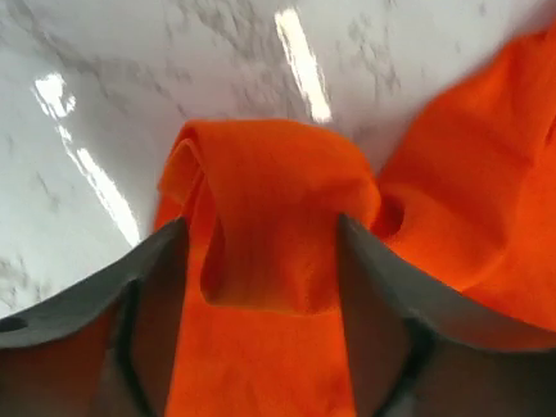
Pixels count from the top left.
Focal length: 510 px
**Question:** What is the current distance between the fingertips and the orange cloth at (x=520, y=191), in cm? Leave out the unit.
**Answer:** 16.5

